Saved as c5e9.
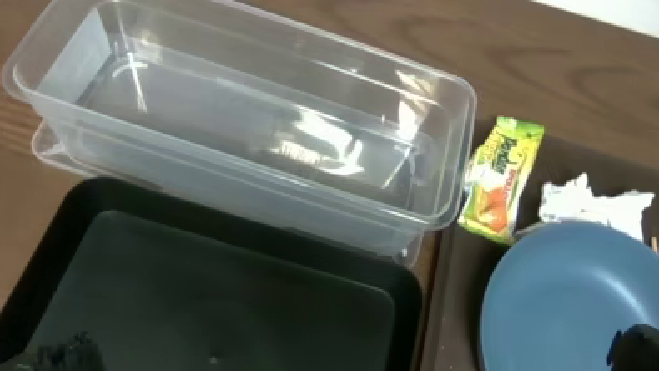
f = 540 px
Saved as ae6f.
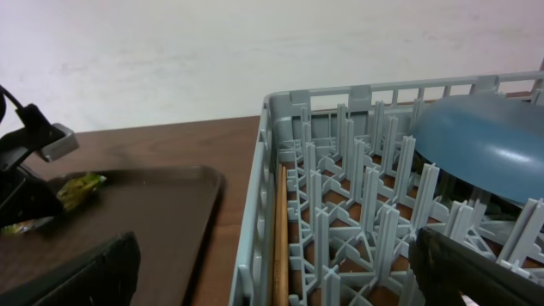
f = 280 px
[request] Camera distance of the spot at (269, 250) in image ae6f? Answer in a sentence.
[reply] The distance between the lens and the spot at (269, 250) in image ae6f is 24.3 cm.
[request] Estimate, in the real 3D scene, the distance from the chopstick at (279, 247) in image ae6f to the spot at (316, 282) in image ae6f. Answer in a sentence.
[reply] The estimated distance from the spot at (316, 282) in image ae6f to the chopstick at (279, 247) in image ae6f is 4.6 cm.
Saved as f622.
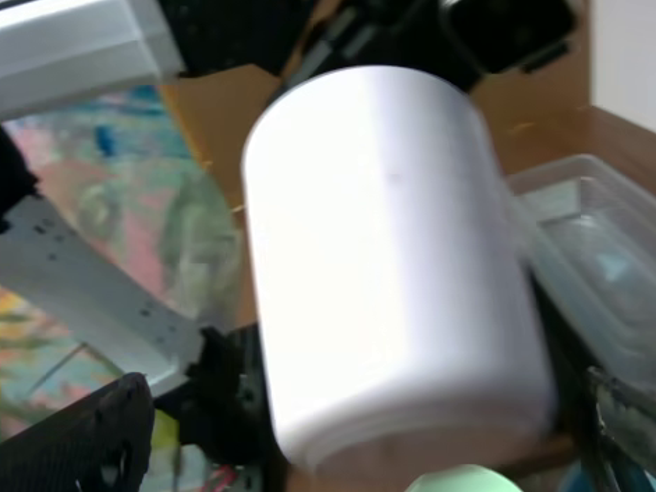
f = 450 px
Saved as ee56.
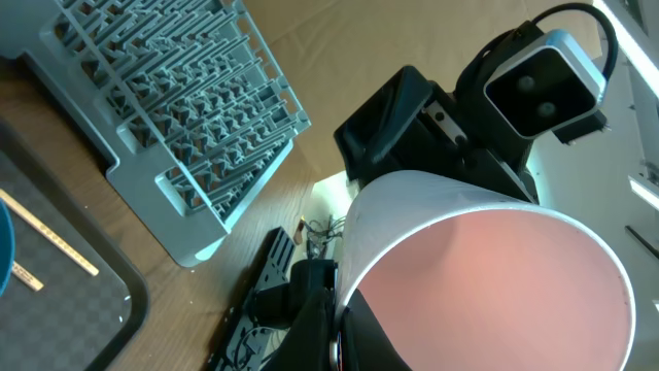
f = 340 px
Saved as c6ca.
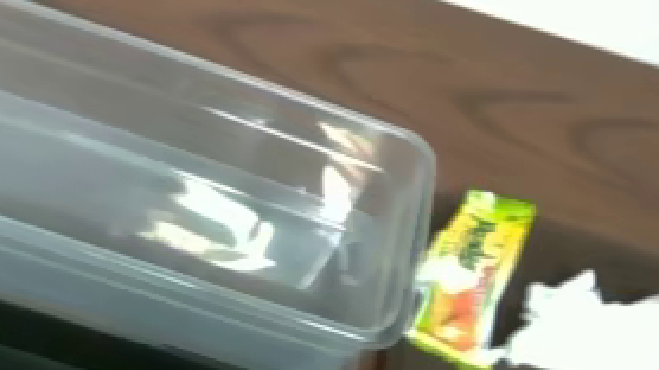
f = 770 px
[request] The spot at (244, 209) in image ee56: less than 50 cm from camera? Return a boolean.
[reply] False
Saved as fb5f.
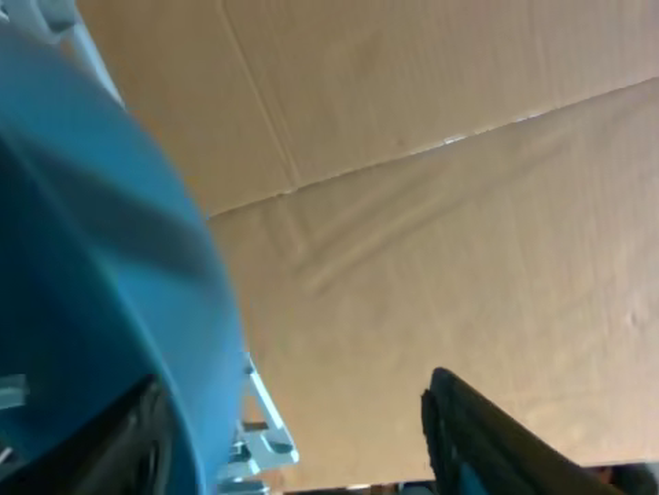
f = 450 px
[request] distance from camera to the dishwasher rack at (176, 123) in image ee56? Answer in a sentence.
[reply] Looking through the camera, the dishwasher rack at (176, 123) in image ee56 is about 52.9 cm away.
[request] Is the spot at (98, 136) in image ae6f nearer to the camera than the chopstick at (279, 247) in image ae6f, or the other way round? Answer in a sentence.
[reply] In the comparison between the chopstick at (279, 247) in image ae6f and the spot at (98, 136) in image ae6f, the closer to the camera is the chopstick at (279, 247) in image ae6f.
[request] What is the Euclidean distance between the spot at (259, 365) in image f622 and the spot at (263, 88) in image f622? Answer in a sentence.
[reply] The spot at (259, 365) in image f622 and the spot at (263, 88) in image f622 are 50.5 cm apart.
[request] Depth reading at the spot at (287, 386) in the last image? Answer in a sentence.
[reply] The spot at (287, 386) in the last image sits 50.7 cm from the camera.
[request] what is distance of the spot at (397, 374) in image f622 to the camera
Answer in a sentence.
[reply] The scene depth at the spot at (397, 374) in image f622 is 8.3 cm.
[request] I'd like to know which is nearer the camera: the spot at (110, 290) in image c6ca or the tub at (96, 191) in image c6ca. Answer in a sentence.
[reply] Weighing the spot at (110, 290) in image c6ca against the tub at (96, 191) in image c6ca for camera distance, the nearer is the spot at (110, 290) in image c6ca.
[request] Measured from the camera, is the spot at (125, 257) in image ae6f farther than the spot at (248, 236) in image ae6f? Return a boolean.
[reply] False
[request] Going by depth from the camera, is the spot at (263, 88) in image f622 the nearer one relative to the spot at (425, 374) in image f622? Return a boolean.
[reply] False
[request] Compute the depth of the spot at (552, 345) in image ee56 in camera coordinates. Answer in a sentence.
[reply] In camera coordinates, the spot at (552, 345) in image ee56 has a depth of 11.2 cm.
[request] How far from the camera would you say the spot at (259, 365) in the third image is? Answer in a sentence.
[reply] Along the camera's viewing axis, the spot at (259, 365) in the third image is 51.9 cm out.
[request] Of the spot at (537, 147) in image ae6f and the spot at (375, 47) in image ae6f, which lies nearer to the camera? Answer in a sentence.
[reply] The spot at (537, 147) in image ae6f and the spot at (375, 47) in image ae6f differ in depth, and the closer of them is the spot at (537, 147) in image ae6f.
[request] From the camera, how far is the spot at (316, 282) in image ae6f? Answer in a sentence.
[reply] Along the camera's viewing axis, the spot at (316, 282) in image ae6f is 24.8 cm out.
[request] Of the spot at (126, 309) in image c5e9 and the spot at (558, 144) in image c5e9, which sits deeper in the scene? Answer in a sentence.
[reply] For the spot at (126, 309) in image c5e9 versus the spot at (558, 144) in image c5e9, the deeper object is the spot at (558, 144) in image c5e9.
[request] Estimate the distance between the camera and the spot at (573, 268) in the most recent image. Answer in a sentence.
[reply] The spot at (573, 268) in the most recent image appears at a camera distance of 41.0 cm.
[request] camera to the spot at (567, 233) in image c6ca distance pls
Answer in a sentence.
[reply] In camera coordinates, the spot at (567, 233) in image c6ca has a depth of 55.5 cm.
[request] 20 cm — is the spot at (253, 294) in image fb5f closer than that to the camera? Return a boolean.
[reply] False
